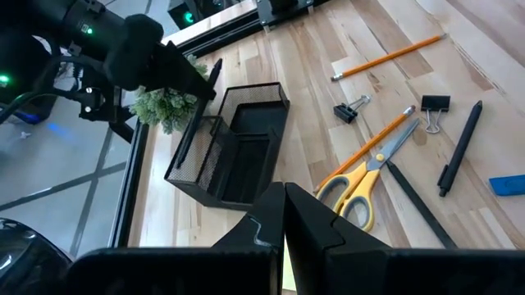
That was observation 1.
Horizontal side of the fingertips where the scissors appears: right
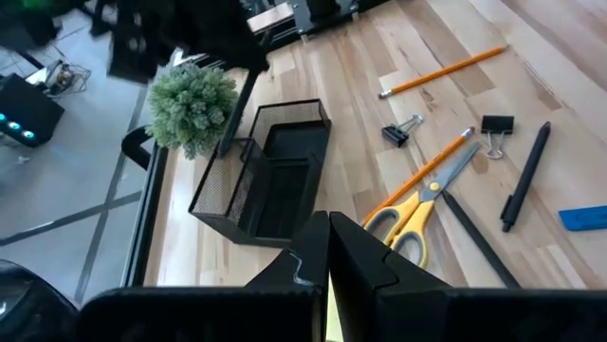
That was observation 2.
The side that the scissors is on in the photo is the right.
